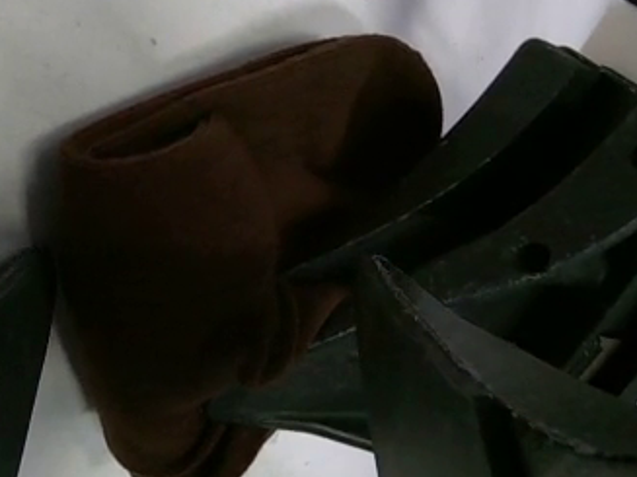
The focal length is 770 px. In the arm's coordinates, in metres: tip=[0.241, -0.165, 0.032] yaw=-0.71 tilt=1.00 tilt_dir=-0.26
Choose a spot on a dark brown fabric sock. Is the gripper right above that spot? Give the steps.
Dark brown fabric sock: at (213, 183)
Where the gripper would land: (179, 260)
Error right in the image ≈ 0.010 m
Error up in the image ≈ 0.013 m
Image right, in the arm's axes = (cos(yaw), sin(yaw)) = (cos(-0.71), sin(-0.71)) = (0.758, -0.652)
Image up, in the arm's axes = (-sin(yaw), cos(yaw)) = (0.652, 0.758)
Move = error right · image right + error up · image up = 0.010 · (0.758, -0.652) + 0.013 · (0.652, 0.758) = (0.016, 0.003) m
New position = tip + move = (0.241, -0.165) + (0.016, 0.003) = (0.257, -0.162) m
Length of the move = √(0.016² + 0.003²) = 0.016 m
Lined up (within 0.02 m)? 0.016 < 0.02, so yes
